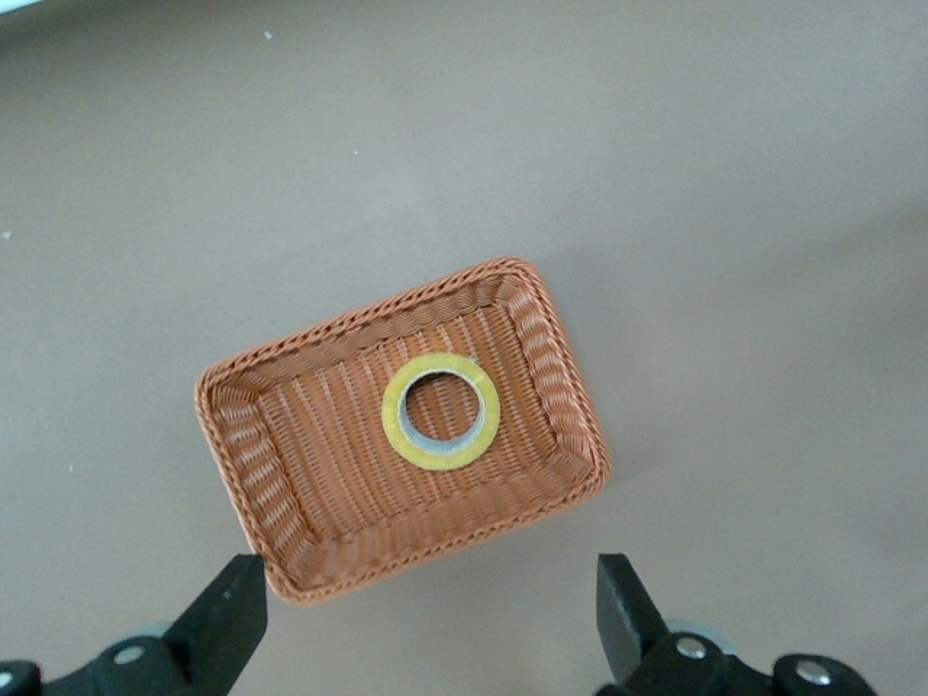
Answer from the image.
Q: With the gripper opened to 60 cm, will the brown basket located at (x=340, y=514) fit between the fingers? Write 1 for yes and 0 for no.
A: 1
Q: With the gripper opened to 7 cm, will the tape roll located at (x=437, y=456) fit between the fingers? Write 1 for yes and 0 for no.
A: 0
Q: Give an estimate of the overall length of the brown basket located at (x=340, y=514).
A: 337 mm
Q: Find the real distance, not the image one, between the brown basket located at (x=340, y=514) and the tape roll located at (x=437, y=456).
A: 132 mm
